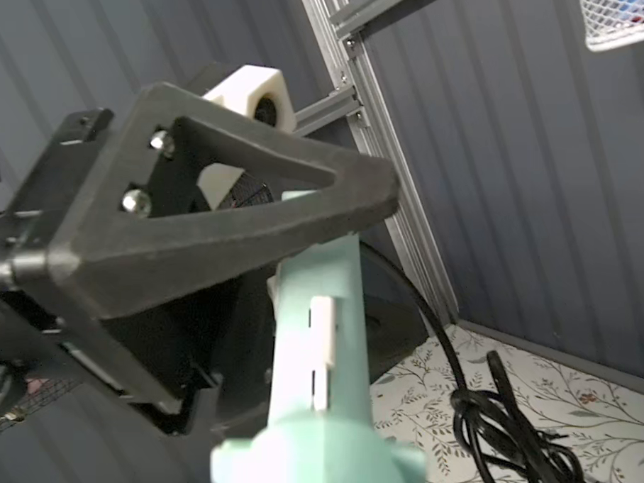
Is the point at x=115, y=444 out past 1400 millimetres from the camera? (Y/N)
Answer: N
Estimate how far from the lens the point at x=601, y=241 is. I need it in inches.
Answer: Approximately 20.8 inches.
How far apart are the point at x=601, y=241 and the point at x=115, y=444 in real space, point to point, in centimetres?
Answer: It comes to 62.4 centimetres.
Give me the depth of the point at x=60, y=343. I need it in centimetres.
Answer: I'd say 13.6 centimetres.
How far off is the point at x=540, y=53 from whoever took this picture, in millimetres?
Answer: About 489 millimetres.
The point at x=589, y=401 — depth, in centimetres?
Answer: Around 52.0 centimetres.
